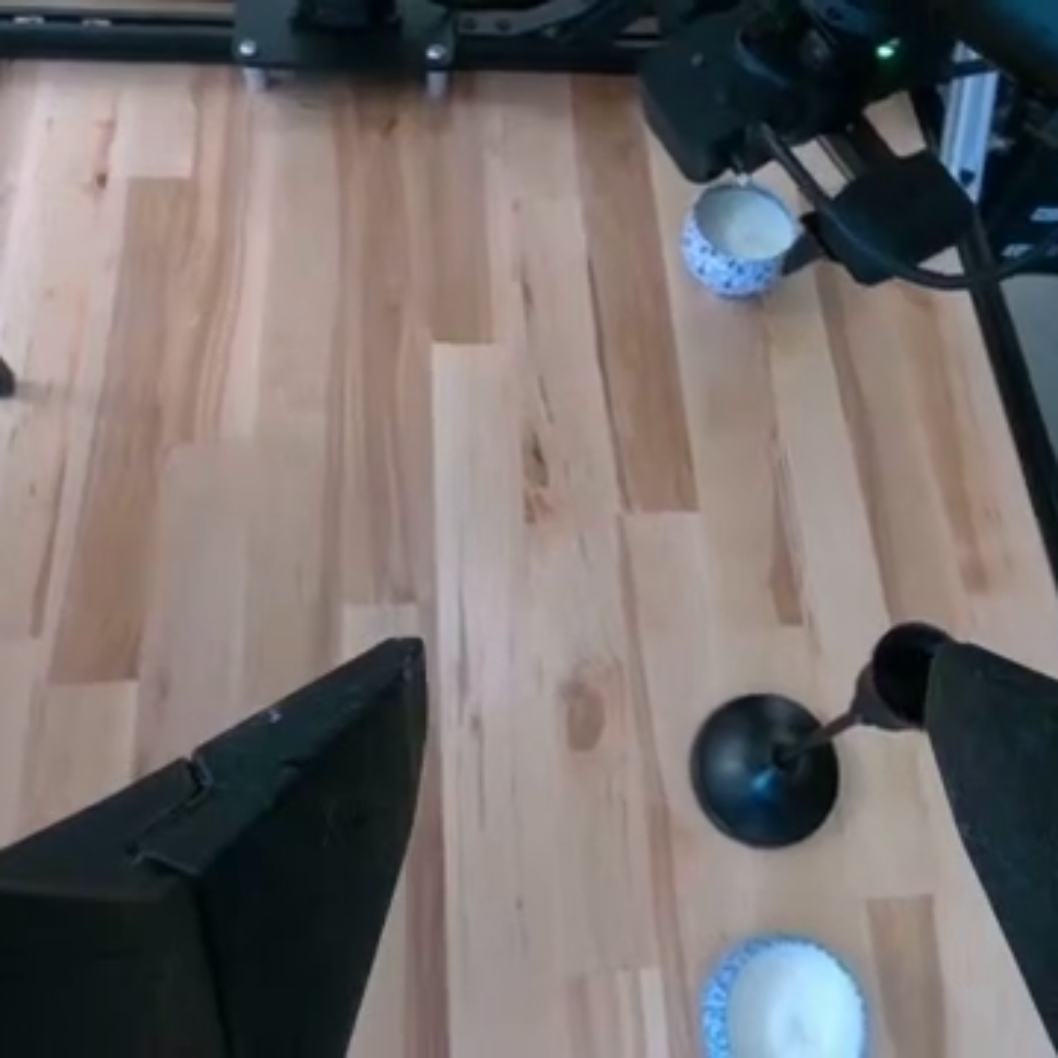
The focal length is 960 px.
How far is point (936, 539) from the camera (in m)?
0.502
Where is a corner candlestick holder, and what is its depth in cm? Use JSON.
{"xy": [762, 759], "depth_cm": 42.0}
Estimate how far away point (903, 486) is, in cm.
51.3
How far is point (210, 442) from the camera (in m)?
0.476
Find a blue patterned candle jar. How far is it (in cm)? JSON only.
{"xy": [739, 230], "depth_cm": 52.9}
